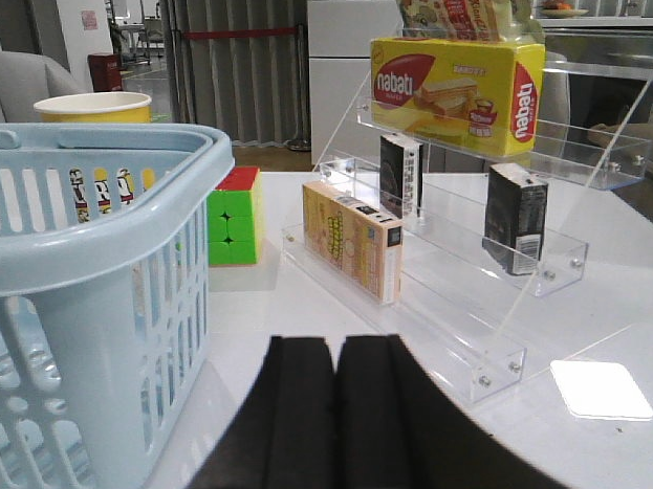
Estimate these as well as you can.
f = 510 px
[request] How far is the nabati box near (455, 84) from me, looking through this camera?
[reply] 47.0 centimetres
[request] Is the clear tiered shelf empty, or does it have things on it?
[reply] The shelf has several boxes on it.
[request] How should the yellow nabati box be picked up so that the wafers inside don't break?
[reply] Gently, without squeezing hard
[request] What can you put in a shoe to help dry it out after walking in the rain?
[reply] Crumpled newspaper
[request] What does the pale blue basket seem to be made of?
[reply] Plastic
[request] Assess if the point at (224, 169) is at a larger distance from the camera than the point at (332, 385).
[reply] yes
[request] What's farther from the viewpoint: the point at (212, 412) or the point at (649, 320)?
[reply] the point at (649, 320)
